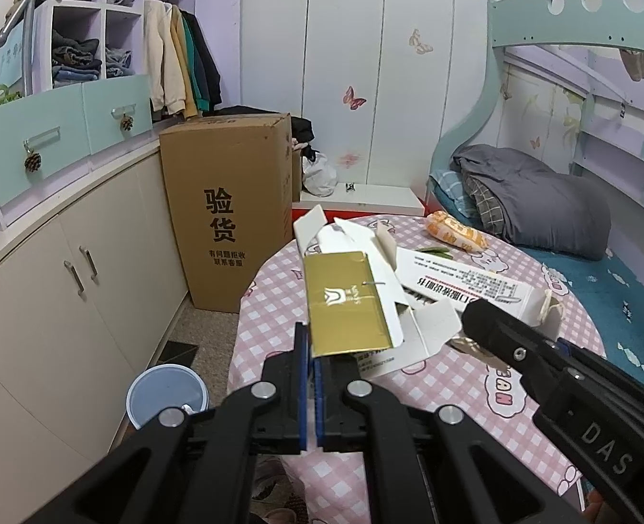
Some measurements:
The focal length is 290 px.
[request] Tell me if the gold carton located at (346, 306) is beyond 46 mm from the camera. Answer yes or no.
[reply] yes
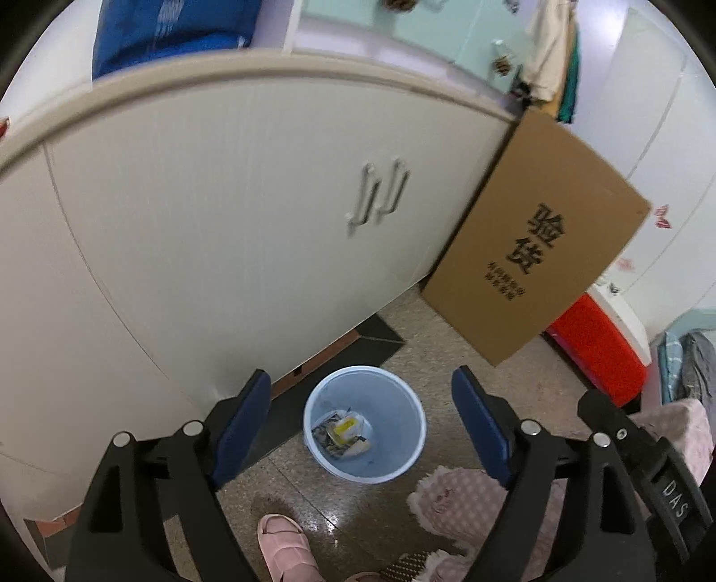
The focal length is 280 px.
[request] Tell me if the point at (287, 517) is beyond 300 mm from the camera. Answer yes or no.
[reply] yes
